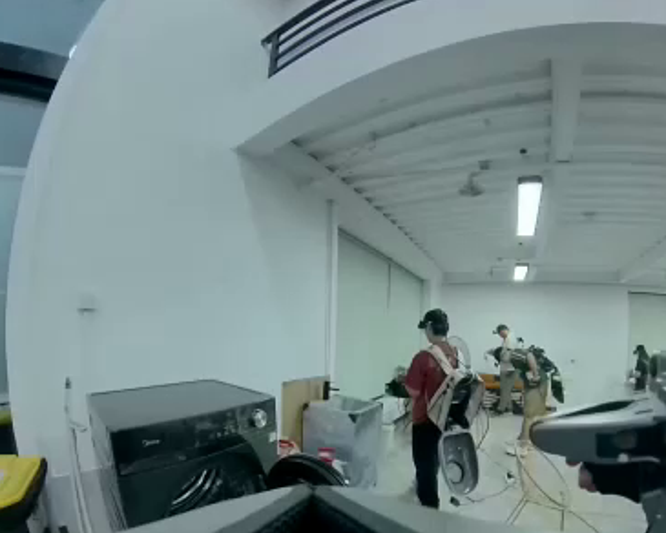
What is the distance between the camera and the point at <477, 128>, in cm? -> 198.8 cm
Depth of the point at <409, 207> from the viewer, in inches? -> 136.6 in
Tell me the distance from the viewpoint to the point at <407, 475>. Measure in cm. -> 222.8 cm
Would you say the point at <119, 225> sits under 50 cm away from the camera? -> no
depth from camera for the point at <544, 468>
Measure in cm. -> 111.9 cm
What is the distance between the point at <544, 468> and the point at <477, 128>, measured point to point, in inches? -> 91.3 in
